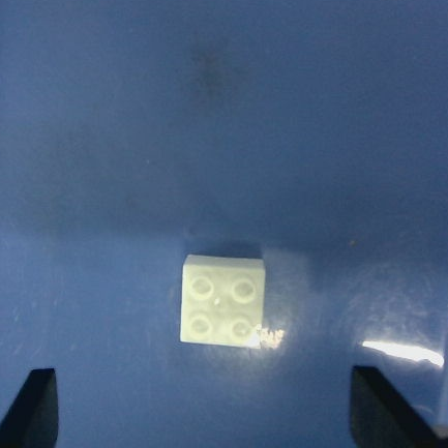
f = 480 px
the block seen at (221, 288) range from camera:
19.3 cm
the block seen at (221, 288) width estimate:
3.2 cm
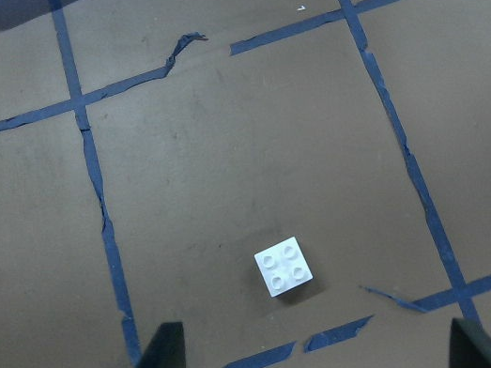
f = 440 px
the block seen at (282, 263) range from camera:
30.4 cm
